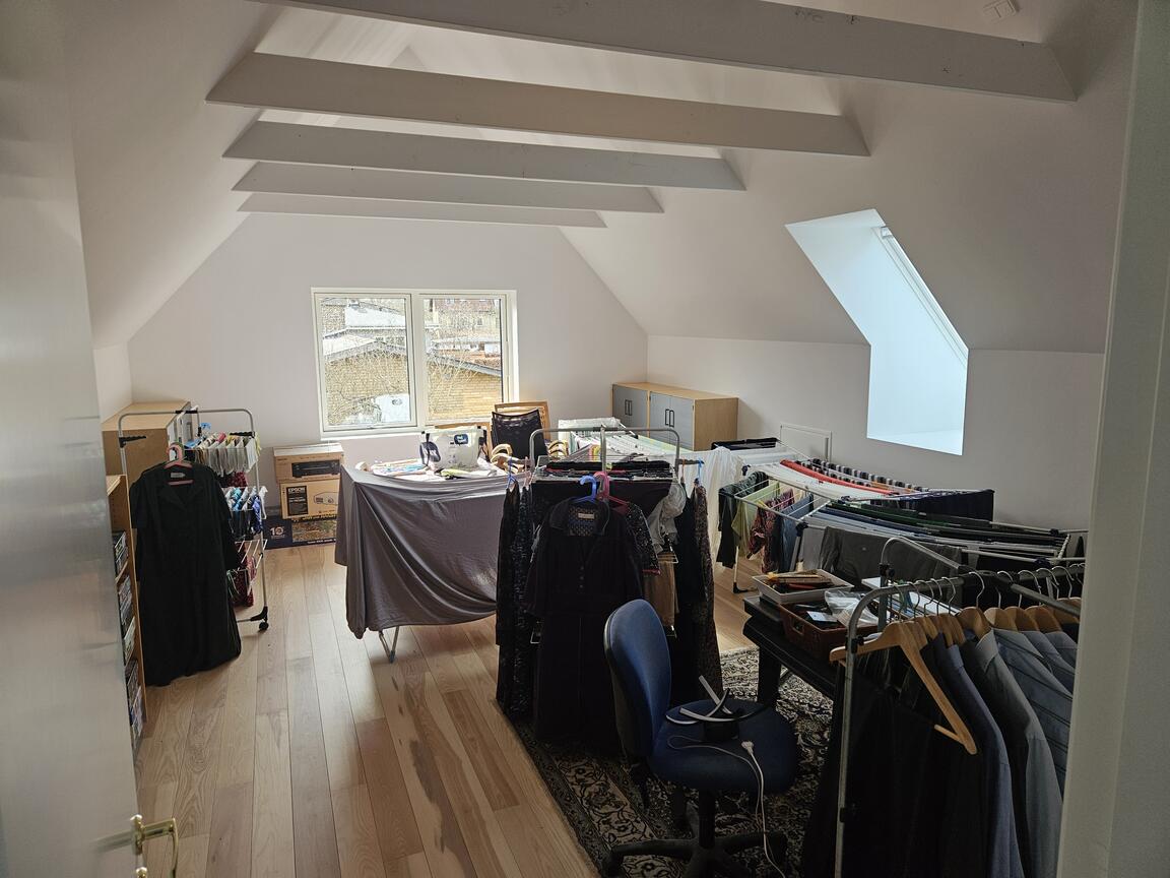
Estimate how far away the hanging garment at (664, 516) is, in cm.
317.0
